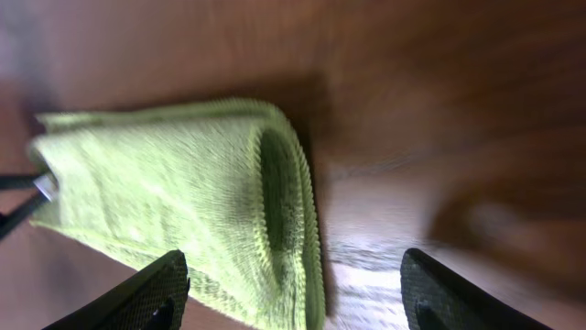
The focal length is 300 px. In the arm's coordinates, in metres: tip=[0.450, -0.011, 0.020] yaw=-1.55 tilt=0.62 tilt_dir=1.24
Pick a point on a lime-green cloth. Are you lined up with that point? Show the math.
Lime-green cloth: at (153, 156)
Going straight down, the gripper lands at: (336, 233)
Gap right in the picture ≈ -0.100 m
Gap up in the picture ≈ 0.024 m
Picture right, in the arm's axes = (cos(yaw), sin(yaw)) = (cos(-1.55), sin(-1.55)) = (0.021, -1.000)
Picture up, in the arm's axes = (-sin(yaw), cos(yaw)) = (1.000, 0.021)
Move = gap right × picture right + gap up × picture up = -0.100 × (0.021, -1.000) + 0.024 × (1.000, 0.021) = (0.022, 0.101) m
Target = tip + move = (0.450, -0.011) + (0.022, 0.101) = (0.472, 0.090) m
Distance to move = √(0.022² + 0.101²) = 0.103 m
Lined up (within 0.02 m)? 0.103 ≥ 0.02, so no
